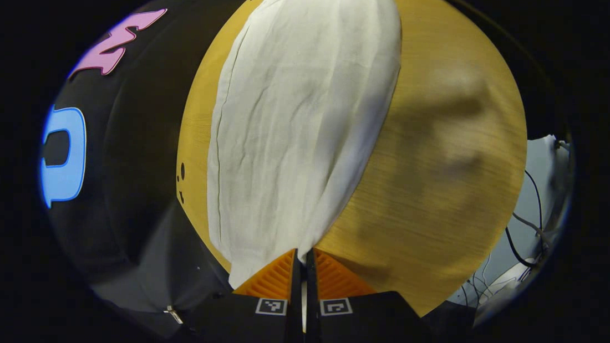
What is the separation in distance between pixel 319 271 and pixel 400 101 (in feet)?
0.500

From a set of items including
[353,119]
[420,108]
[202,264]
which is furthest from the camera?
[202,264]

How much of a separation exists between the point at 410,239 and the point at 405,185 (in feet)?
0.151

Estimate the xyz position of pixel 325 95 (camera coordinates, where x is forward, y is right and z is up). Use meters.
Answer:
(0.142, 0.018, 0.075)

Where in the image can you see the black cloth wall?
(135, 154)

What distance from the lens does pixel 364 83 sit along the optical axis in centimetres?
11.6

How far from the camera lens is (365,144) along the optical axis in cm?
12.1

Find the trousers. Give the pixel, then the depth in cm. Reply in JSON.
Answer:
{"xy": [300, 121], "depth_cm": 16.2}

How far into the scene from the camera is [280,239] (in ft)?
0.608

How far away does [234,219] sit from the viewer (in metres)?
0.243

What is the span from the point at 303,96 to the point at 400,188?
125mm

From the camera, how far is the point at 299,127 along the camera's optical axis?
0.537ft

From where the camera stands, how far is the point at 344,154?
0.133 m

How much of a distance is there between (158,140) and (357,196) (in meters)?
0.655

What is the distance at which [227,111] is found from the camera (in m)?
0.252

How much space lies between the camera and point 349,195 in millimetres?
134

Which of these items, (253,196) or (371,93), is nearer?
(371,93)

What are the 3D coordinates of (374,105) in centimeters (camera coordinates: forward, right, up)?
(11.4, 5.0, 5.4)

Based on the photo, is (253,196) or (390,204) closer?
(390,204)

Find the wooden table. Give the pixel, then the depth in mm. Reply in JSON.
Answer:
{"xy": [450, 154], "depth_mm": 84}
